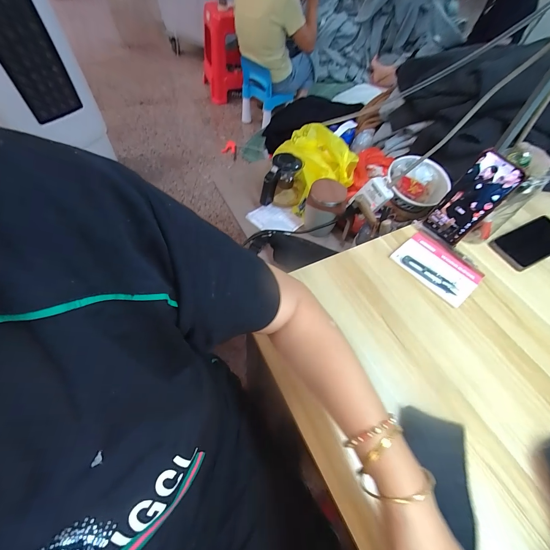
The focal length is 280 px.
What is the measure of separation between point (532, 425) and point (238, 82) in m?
2.322

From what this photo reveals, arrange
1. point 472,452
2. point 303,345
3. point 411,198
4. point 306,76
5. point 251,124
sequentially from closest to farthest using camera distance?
point 303,345 < point 472,452 < point 411,198 < point 306,76 < point 251,124

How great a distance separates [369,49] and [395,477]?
2.808 metres

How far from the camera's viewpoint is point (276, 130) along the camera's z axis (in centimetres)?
117.7

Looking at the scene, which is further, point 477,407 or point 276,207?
point 276,207

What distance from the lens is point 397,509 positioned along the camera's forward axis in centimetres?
22.5

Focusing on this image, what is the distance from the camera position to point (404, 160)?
695 millimetres

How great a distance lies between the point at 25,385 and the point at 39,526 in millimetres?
95

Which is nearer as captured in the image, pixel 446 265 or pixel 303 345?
pixel 303 345

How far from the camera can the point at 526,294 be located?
48.6cm

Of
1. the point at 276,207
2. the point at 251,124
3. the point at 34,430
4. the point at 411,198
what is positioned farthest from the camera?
the point at 251,124

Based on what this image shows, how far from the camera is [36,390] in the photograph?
129mm

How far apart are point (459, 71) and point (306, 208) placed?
48.7 cm

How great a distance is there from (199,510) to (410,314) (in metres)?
0.390

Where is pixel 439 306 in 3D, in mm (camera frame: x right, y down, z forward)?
(276, 54, 468)

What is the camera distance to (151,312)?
0.536 feet

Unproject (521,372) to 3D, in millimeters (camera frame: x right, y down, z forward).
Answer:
(369, 146, 417)

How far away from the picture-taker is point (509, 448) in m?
0.358

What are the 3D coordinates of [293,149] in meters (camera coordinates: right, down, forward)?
(0.052, -0.352, 0.783)

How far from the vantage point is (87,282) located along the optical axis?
0.462 feet

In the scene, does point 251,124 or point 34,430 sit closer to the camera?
point 34,430

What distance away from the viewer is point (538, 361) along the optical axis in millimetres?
427

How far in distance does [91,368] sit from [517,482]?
0.482 meters
